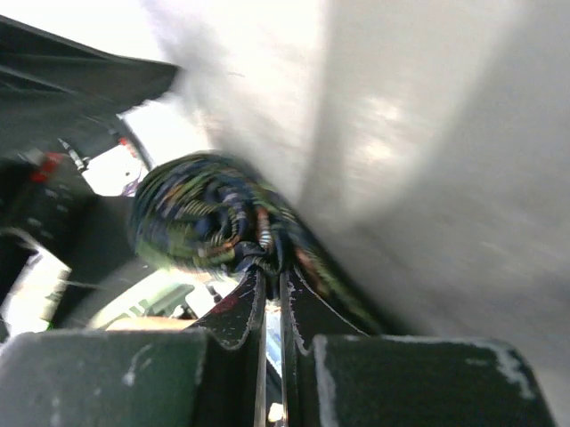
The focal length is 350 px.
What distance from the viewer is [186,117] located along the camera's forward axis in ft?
0.563

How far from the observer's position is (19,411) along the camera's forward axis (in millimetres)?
29

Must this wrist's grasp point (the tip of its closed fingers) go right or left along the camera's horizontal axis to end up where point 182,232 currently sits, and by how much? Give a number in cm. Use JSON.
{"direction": "left", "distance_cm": 3.7}

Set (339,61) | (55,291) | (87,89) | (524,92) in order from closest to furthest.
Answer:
(524,92) → (339,61) → (87,89) → (55,291)

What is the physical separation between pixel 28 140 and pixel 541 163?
14.1 centimetres

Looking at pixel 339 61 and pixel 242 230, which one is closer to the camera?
pixel 339 61

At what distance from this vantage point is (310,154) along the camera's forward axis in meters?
0.090

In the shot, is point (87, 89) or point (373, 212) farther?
point (87, 89)

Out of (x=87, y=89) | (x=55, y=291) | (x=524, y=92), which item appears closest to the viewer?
(x=524, y=92)

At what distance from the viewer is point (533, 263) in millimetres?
52

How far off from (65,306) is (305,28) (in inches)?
7.17

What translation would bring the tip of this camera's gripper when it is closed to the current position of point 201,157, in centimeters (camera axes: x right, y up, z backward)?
(-3.2, 4.5, -0.1)

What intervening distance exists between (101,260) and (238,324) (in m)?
0.142

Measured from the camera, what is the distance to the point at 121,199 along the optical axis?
21.4 cm

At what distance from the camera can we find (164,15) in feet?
0.384

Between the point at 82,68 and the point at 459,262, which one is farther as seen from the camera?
the point at 82,68

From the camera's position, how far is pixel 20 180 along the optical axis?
175 millimetres

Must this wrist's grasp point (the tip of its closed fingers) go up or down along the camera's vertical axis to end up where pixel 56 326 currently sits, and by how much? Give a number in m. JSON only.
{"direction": "down", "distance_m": 0.035}

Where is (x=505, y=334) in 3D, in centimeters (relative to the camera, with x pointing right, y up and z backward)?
(4.3, -2.3, -6.7)

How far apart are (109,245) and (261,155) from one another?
4.89 inches

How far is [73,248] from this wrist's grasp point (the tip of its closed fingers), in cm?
12.7

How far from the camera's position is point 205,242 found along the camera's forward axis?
0.443 ft

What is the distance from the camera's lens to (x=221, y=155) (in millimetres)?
154

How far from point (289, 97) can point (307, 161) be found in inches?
0.71

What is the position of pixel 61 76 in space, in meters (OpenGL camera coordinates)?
(-0.081, 0.051, -0.124)

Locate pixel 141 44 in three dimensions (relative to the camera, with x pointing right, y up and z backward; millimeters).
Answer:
(-68, 82, -164)

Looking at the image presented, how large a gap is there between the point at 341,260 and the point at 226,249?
0.043 m
